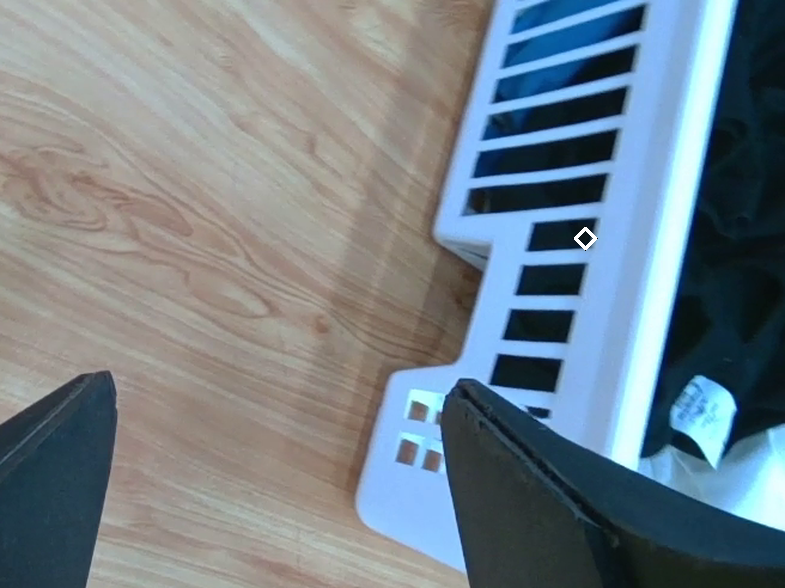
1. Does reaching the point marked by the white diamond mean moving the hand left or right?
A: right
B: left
A
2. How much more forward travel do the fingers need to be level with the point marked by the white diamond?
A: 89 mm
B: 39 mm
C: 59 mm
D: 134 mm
D
